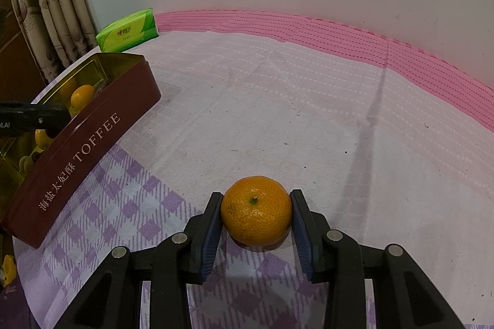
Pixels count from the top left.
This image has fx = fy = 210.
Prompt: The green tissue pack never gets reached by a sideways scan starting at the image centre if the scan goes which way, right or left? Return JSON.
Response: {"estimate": "right"}

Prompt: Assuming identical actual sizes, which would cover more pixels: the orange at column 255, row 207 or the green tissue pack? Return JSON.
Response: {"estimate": "the orange"}

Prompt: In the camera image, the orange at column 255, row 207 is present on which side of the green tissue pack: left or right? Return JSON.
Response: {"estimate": "right"}

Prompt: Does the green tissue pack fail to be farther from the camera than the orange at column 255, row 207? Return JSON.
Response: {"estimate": "no"}

